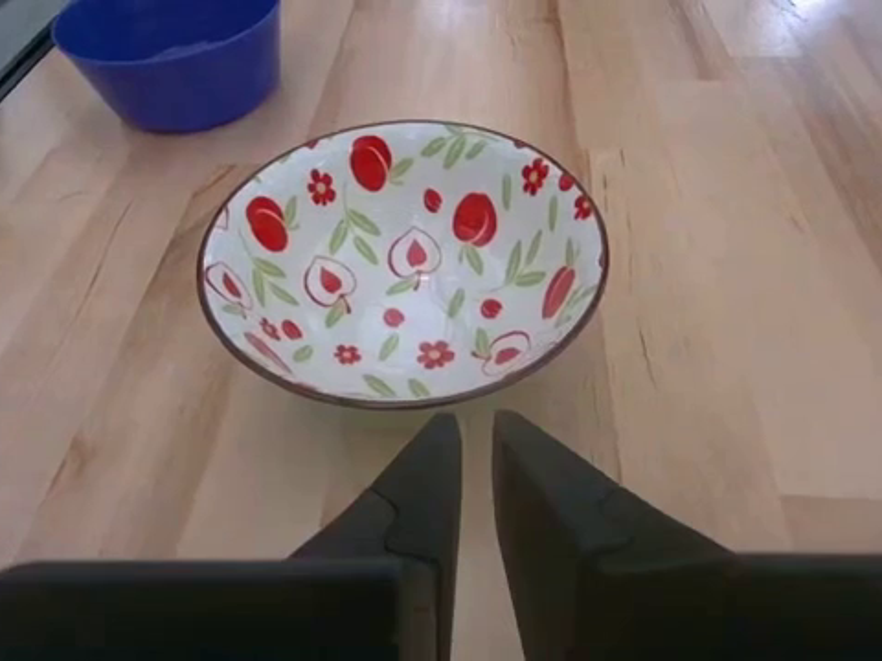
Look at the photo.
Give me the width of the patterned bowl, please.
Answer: about 11.8 cm
